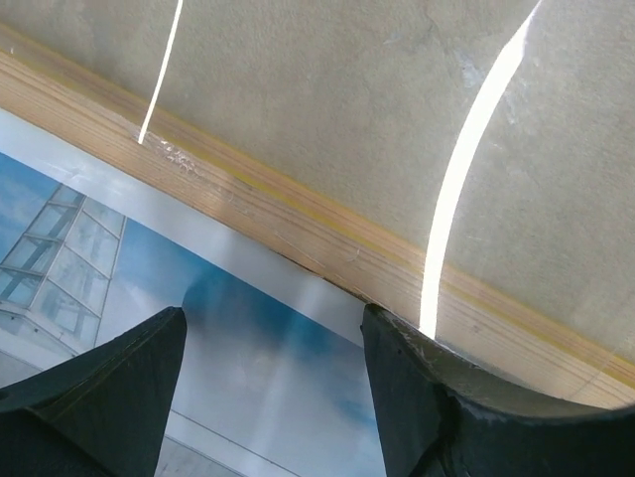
From where this photo was taken, how far away is the spot at pixel column 586, row 368? Answer in meters. Leave out the unit.
0.159

From where this photo was taken, how far away is the spot at pixel column 377, row 85? Answer in meters. Leave out the unit.
0.139

From where this photo was taken, how far away is the spot at pixel column 205, row 35? Answer in meters. Leave out the unit.
0.135

From where this photo was taken, how far away is the spot at pixel column 438, row 416? Answer in meters. Leave out the unit.
0.078

From where this photo was taken, how far away is the spot at pixel column 23, row 295? Answer in meters. Leave out the unit.
0.150

From where this photo was taken, how far away is the spot at pixel column 50, row 269? Answer in meters. Leave out the unit.
0.148

